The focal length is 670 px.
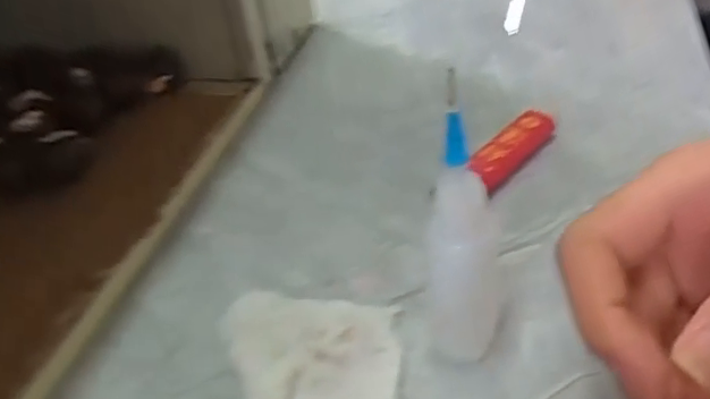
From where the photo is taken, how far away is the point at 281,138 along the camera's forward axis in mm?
358

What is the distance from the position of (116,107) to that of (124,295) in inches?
5.66

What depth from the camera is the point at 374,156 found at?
33.1 centimetres

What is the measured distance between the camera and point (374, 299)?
0.254 metres

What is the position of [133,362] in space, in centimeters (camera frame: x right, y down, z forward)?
(-8.1, 6.0, 24.5)

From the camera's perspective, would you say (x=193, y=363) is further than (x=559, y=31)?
No

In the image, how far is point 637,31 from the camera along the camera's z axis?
41.3 cm

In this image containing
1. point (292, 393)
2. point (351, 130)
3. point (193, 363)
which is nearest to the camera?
point (292, 393)

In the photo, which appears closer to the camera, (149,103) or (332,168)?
(332,168)

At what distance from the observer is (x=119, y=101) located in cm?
37.4

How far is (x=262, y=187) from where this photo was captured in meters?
0.326

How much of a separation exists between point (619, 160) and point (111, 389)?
9.45 inches

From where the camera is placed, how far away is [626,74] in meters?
0.370

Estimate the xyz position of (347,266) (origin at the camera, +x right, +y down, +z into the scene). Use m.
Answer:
(-0.003, 0.027, 0.272)

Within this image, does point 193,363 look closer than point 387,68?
Yes

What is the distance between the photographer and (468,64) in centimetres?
40.1

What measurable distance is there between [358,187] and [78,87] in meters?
0.168

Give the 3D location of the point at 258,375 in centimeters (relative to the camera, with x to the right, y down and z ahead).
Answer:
(-3.3, 5.9, 22.4)

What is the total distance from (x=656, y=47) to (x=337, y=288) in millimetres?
269

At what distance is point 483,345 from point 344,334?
49mm

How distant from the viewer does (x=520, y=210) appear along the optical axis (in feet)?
0.949

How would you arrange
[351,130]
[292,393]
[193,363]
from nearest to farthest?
1. [292,393]
2. [193,363]
3. [351,130]

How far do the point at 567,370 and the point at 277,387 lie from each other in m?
0.096
